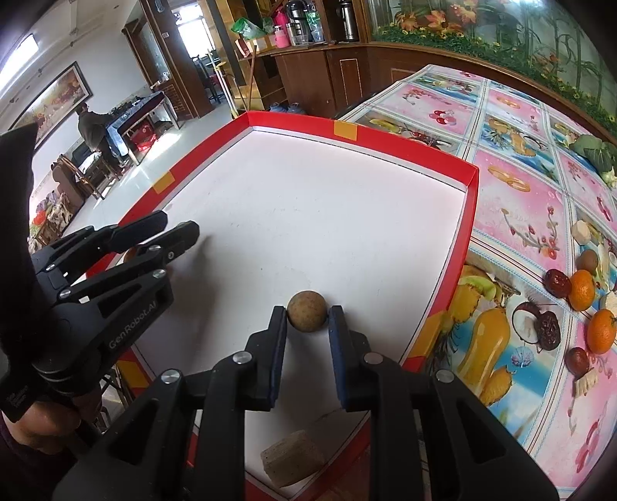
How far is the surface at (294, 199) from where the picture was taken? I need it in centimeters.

18.4 centimeters

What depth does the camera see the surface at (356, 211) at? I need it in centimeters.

16.8 centimeters

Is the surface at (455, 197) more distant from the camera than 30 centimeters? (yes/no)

no

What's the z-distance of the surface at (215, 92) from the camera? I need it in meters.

2.897 meters

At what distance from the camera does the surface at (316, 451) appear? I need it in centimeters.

8.3 centimeters

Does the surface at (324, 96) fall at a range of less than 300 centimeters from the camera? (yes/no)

yes

